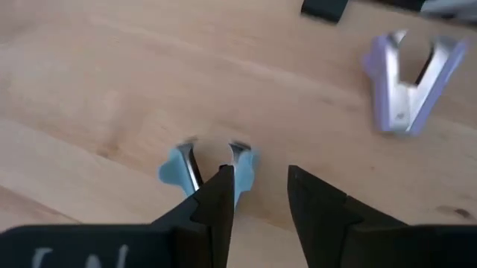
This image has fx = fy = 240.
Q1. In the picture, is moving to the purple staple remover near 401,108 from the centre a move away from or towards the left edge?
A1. away from

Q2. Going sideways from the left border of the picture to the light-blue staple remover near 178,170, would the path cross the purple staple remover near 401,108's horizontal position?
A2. no

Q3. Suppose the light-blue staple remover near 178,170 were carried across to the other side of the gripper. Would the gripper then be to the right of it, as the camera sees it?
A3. no

